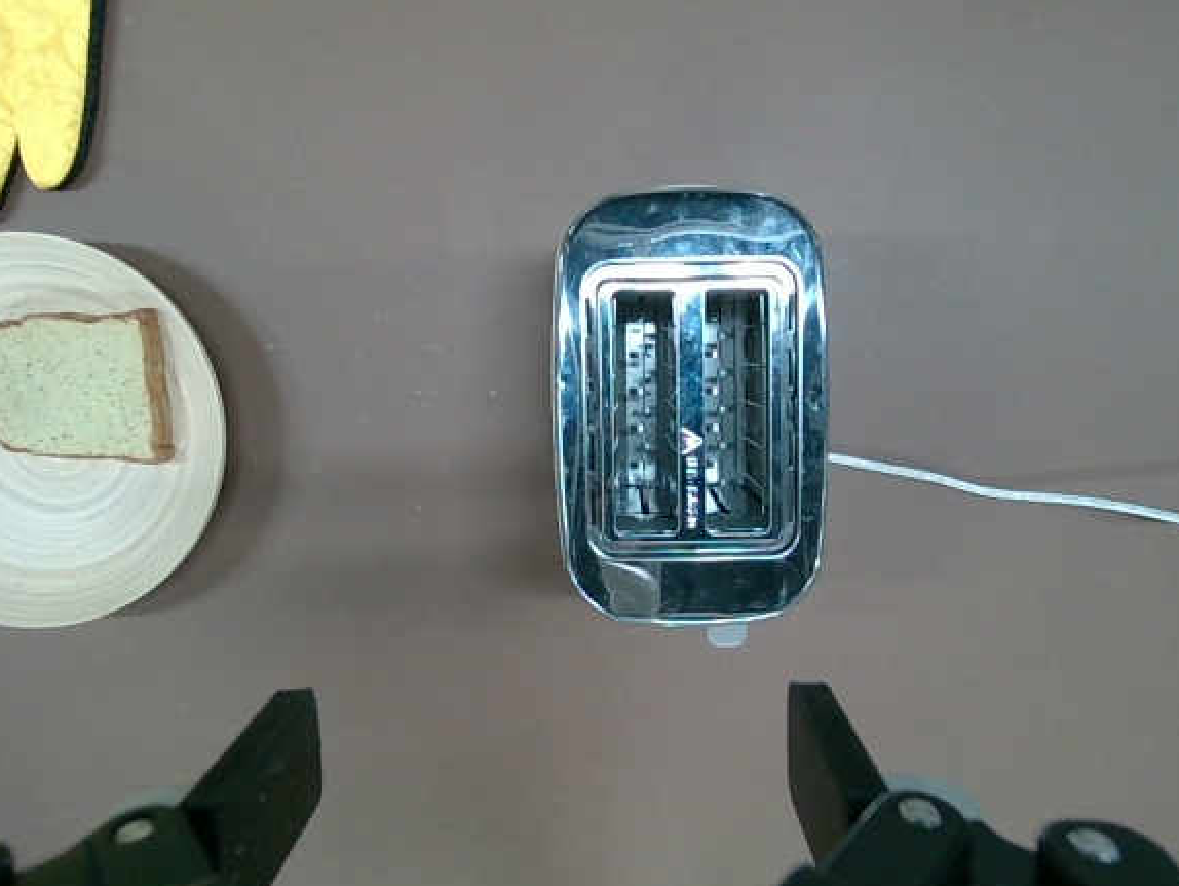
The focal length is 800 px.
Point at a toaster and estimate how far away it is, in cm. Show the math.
Location: (693, 408)
Opposite edges: (695, 190), (695, 623)
Apparent size = 623 − 190 = 433 px
Real size ≈ 24.7 cm
Distance from the camera = focal length × real size ÷ apparent size = 800 × 24.7 ÷ 433 = 45.6 cm
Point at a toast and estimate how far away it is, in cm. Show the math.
Location: (79, 387)
Opposite edges: (72, 313), (77, 457)
Apparent size = √((77 − 72)² + (457 − 313)²) = 144 px
Real size ≈ 11.0 cm
Distance from the camera = focal length × real size ÷ apparent size = 800 × 11.0 ÷ 144 = 61.1 cm
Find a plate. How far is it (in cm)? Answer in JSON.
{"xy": [48, 531], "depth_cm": 62.8}
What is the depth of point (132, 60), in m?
0.613
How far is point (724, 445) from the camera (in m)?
0.476
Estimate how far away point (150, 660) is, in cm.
65.1
